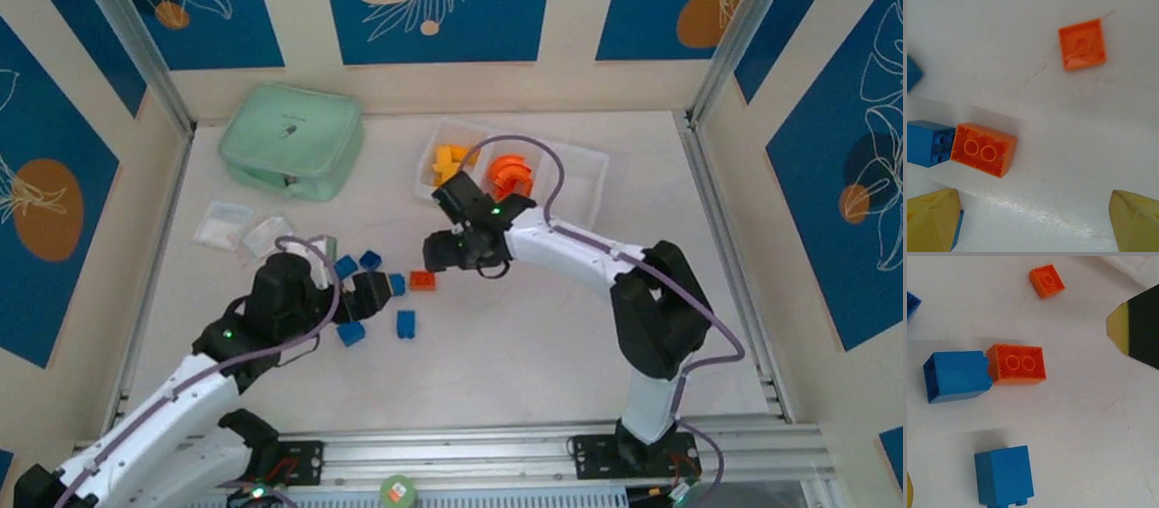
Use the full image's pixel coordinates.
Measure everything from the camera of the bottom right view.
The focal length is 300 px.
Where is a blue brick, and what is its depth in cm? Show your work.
Pixel: (956, 375)
Edges: (925, 378), (987, 370)
Size in pixels = sqrt((987 - 925)^2 + (378 - 370)^2) = 63 px
True size: about 4.8 cm
Depth = focal length * true size / size in pixels = 300 * 4.8 / 63 = 22.9 cm
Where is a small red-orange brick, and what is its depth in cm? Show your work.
Pixel: (1047, 280)
Edges: (1038, 267), (1053, 295)
Size in pixels = sqrt((1053 - 1038)^2 + (295 - 267)^2) = 32 px
True size: about 3.5 cm
Depth = focal length * true size / size in pixels = 300 * 3.5 / 32 = 32.8 cm
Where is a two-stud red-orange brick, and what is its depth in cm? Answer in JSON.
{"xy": [1016, 363], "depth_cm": 26.2}
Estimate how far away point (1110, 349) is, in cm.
37.2
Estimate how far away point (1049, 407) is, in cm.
29.3
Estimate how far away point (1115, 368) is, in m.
0.367
